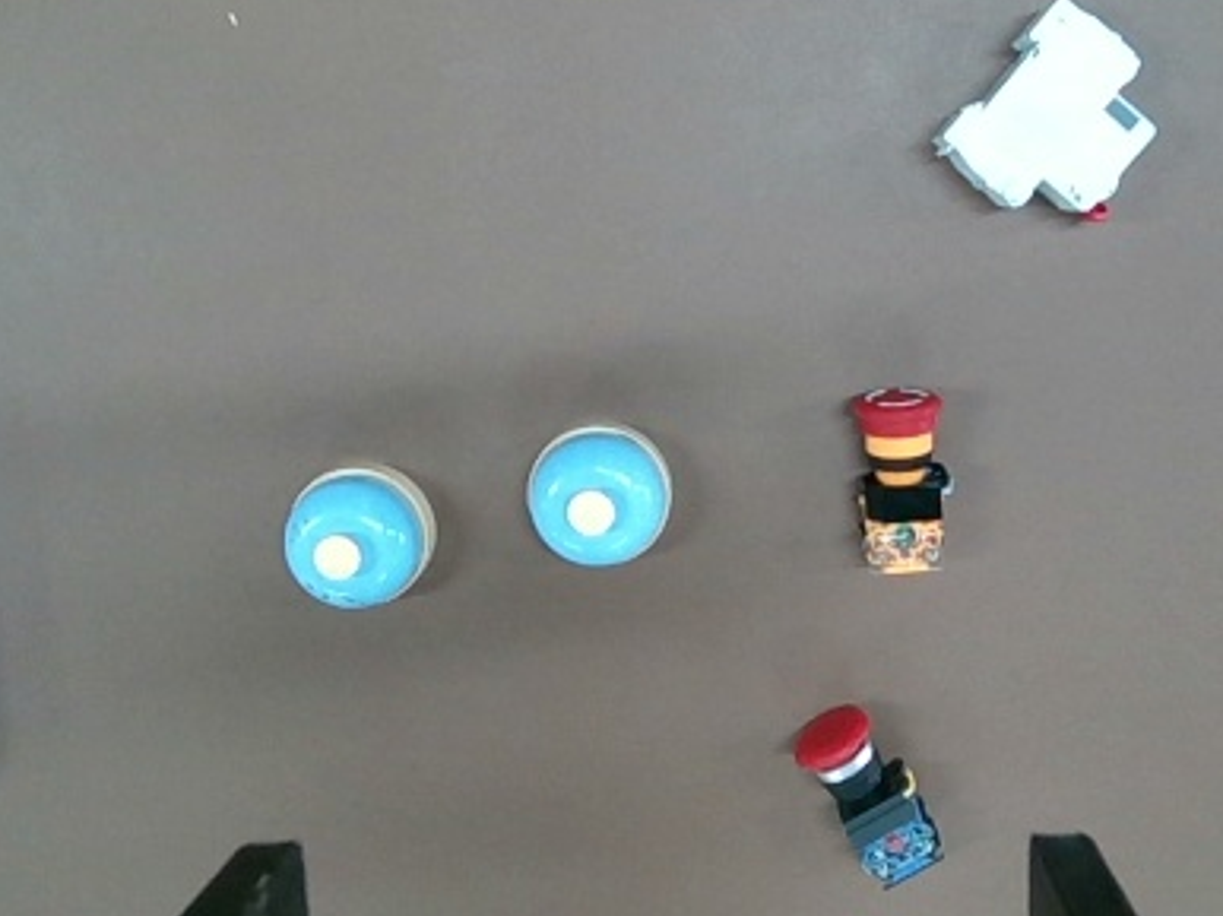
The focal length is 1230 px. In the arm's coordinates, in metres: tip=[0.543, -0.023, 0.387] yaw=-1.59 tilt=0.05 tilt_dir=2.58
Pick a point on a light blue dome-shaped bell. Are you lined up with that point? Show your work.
Light blue dome-shaped bell: at (356, 534)
Spot straight below the gripper: (739, 407)
Offset right in the picture ≈ -0.160 m
Offset up in the picture ≈ -0.045 m
Picture right, in the arm's axes = (cos(yaw), sin(yaw)) = (cos(-1.59), sin(-1.59)) = (-0.019, -1.000)
Picture up, in the arm's axes = (-sin(yaw), cos(yaw)) = (1.000, -0.019)
Move = offset right * picture right + offset up * picture up = -0.160 * (-0.019, -1.000) + (-0.045) * (1.000, -0.019) = (-0.042, 0.161) m
Target = tip + move = (0.543, -0.023) + (-0.042, 0.161) = (0.501, 0.138) m
Length of the move = sqrt((-0.042)^2 + 0.161^2) = 0.166 m
Lined up (within 0.02 m)? 0.166 >= 0.02, so no
